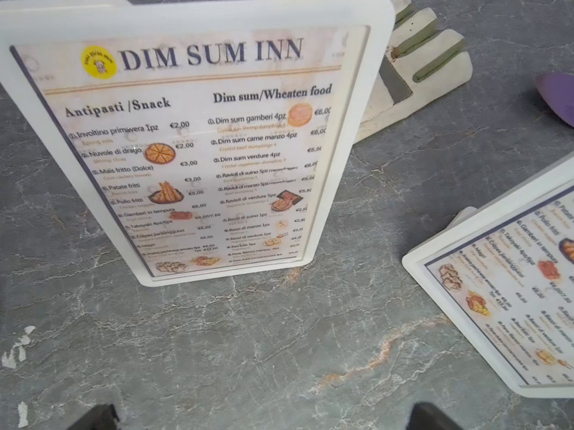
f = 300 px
Of two statements, 'the menu holder at <194, 107> is left of the centre' and 'the menu holder at <194, 107> is right of the centre', which is true, the second or the first? Return JSON. Answer: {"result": "the first"}
Is the DIM SUM INN menu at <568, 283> closer to the image's left edge than to its right edge? Return JSON. Answer: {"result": "no"}
If the right side of the image is trimmed away right up to the gripper, is the DIM SUM INN menu removed? Return JSON. Answer: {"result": "yes"}
